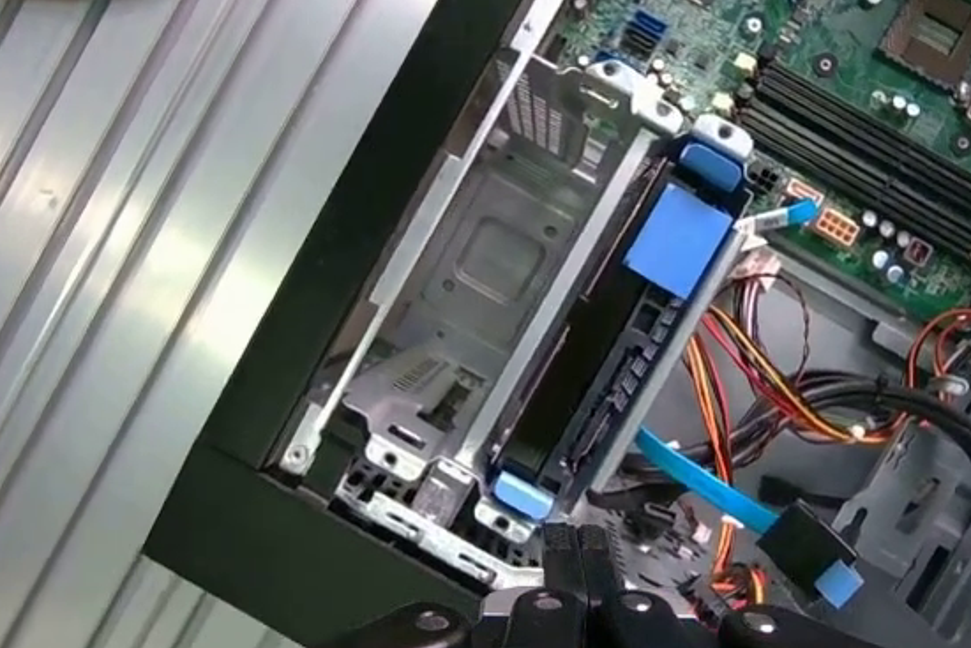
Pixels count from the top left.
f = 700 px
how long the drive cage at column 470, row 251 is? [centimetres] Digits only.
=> 13.9
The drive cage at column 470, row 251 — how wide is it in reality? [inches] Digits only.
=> 3.4
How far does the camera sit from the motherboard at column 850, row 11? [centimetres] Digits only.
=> 32.8
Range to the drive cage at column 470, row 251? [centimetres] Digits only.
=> 34.9
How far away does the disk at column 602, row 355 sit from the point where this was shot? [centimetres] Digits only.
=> 19.8
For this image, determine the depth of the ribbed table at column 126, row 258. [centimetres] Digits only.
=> 35.7
